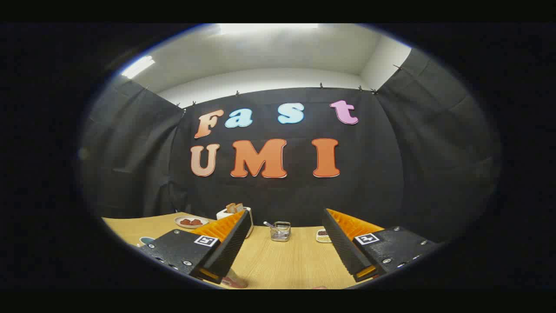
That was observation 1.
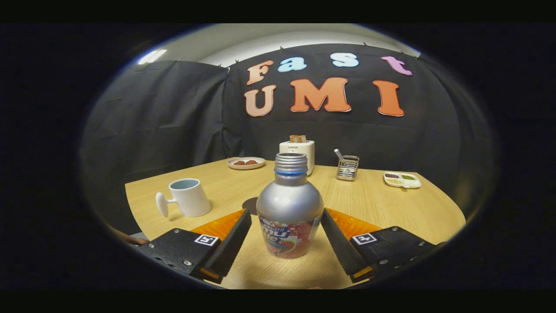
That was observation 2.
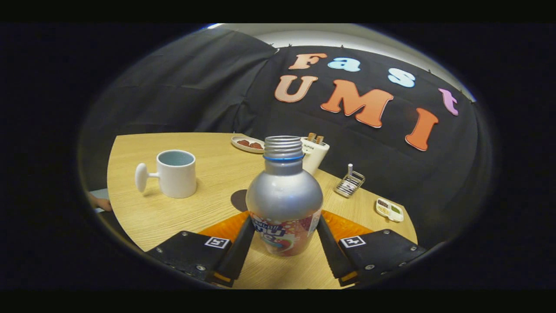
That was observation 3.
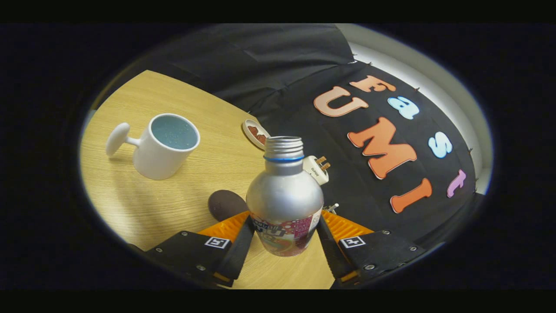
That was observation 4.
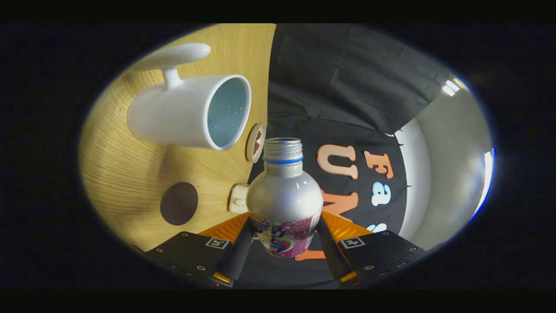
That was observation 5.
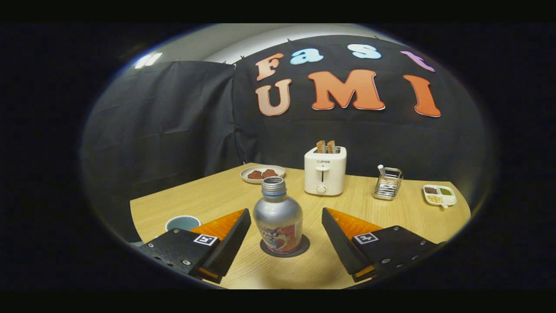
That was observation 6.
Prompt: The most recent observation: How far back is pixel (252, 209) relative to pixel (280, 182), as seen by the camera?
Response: That's about 185 millimetres.

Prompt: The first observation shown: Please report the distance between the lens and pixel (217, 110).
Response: 957 millimetres, roughly.

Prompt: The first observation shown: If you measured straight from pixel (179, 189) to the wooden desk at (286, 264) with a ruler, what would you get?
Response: Around 951 millimetres.

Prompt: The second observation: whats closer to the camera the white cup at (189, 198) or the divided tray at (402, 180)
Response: I'd say the white cup.

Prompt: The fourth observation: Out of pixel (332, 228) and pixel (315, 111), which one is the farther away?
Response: Pixel (315, 111) is further away.

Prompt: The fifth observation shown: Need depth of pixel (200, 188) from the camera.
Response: About 221 millimetres.

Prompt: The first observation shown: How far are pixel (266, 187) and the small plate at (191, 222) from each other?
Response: 578 millimetres

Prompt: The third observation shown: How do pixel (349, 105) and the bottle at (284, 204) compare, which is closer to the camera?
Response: It looks like the bottle at (284, 204) is nearer.

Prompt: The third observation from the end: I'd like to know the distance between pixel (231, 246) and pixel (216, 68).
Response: The distance is about 786 millimetres.

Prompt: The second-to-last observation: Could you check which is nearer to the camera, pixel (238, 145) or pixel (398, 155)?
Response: Pixel (238, 145) is nearer.

